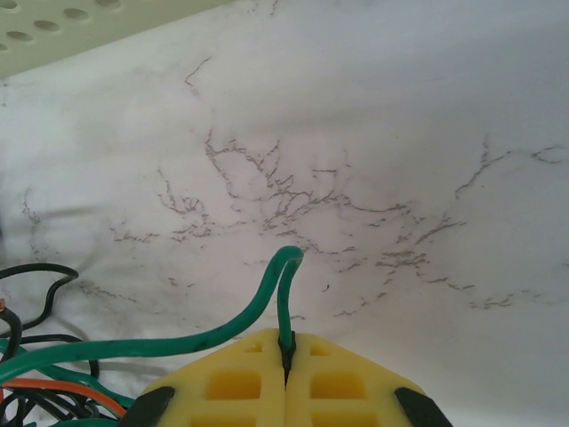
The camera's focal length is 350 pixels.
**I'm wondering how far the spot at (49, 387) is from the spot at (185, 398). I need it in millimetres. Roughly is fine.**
104

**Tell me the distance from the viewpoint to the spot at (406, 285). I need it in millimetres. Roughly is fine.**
106

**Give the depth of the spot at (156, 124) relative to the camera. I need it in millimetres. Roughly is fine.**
140

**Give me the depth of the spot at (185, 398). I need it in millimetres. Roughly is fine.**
61

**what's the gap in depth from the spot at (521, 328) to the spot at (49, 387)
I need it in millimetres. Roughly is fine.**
34

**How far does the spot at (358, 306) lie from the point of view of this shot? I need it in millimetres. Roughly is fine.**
111

